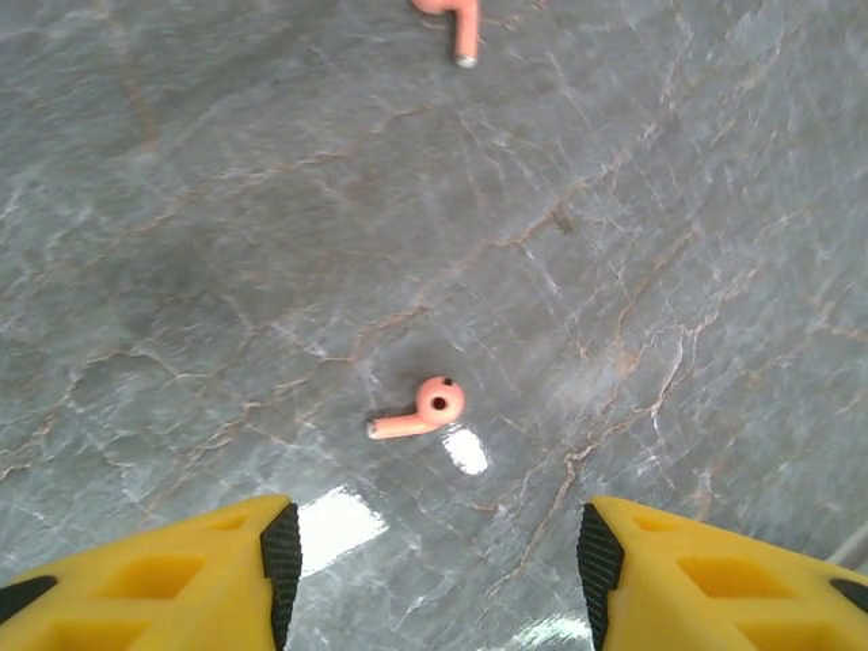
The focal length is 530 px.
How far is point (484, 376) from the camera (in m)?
0.19
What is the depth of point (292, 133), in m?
0.15
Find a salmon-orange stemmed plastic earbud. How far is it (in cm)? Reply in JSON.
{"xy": [438, 396], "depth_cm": 16.8}
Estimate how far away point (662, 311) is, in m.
0.23
